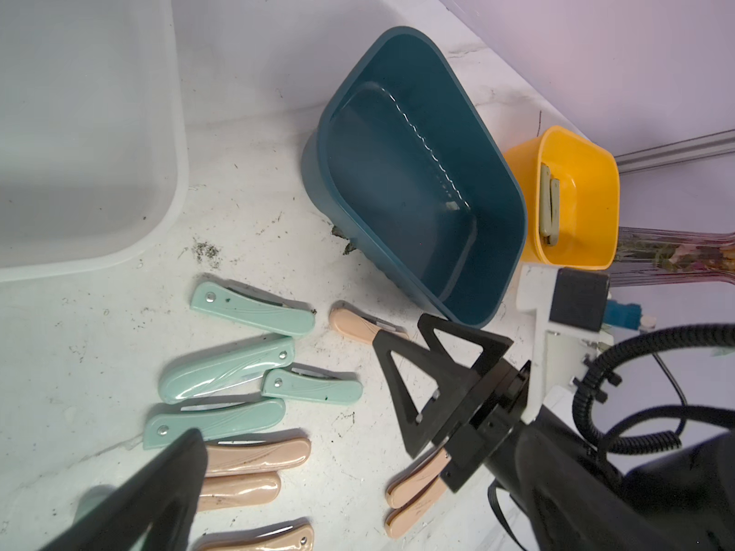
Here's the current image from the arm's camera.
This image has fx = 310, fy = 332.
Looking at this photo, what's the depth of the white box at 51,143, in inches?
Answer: Close to 7.1 inches.
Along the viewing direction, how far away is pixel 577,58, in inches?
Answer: 16.7 inches, roughly.
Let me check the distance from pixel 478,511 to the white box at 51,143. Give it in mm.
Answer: 562 millimeters or so.
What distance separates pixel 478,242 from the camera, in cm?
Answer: Looks like 38.5 centimeters.
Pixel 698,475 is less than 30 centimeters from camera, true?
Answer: yes
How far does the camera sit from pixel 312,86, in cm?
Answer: It's roughly 26.9 centimeters from the lens.
